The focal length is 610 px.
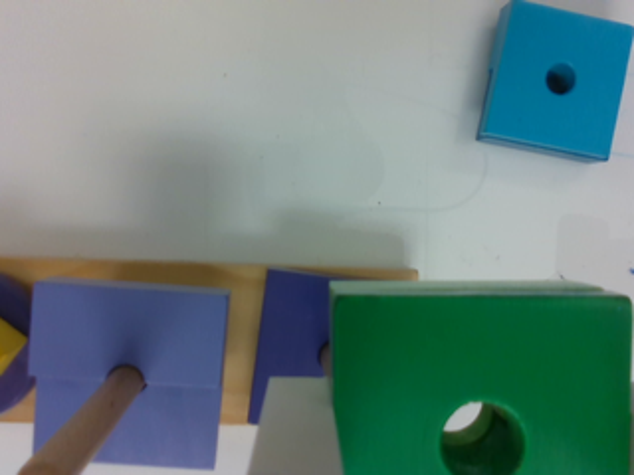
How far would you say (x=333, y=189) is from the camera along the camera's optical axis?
0.339 meters

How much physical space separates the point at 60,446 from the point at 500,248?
0.254 m

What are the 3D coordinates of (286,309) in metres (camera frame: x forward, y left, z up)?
(0.304, 0.016, -0.037)

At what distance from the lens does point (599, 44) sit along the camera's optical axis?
32.1 cm

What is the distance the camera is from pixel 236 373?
0.321 m

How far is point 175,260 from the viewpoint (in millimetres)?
332

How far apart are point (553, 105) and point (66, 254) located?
0.271 m

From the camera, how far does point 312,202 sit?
0.339 meters

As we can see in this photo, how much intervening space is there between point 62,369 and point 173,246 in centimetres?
10.3

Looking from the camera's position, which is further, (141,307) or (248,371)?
(248,371)

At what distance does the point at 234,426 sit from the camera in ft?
1.095

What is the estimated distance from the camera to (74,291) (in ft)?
0.806

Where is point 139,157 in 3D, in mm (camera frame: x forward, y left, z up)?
(332, 97, 43)

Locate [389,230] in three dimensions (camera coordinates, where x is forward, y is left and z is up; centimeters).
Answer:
(34.2, -4.0, 0.3)

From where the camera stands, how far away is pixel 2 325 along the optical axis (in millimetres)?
288

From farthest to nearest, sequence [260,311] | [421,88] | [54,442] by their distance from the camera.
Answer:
[421,88]
[260,311]
[54,442]

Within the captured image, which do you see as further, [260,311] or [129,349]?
[260,311]

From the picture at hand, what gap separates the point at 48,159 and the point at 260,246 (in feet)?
0.401

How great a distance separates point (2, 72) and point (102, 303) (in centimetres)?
16.1

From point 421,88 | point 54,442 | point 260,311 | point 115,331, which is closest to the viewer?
point 54,442

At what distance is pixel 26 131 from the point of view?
1.074ft

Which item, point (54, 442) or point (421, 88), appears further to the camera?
point (421, 88)

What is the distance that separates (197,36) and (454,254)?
0.611 ft
